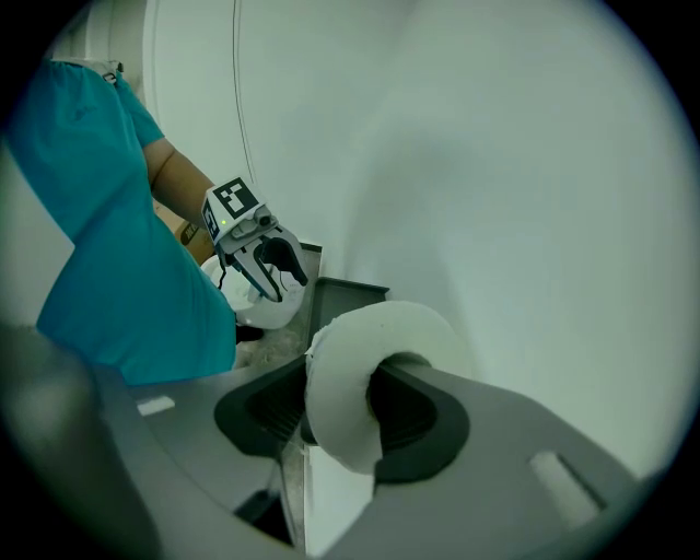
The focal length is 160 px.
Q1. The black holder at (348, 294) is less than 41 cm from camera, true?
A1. yes

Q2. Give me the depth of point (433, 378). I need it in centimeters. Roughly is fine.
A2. 7 cm, roughly.

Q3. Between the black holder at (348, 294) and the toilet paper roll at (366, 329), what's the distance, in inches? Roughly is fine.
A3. It's about 5 in.

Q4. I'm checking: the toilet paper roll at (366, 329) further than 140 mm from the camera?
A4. no

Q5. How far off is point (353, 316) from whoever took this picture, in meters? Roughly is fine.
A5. Roughly 0.09 m.

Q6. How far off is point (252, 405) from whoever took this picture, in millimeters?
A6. Estimated at 52 mm.

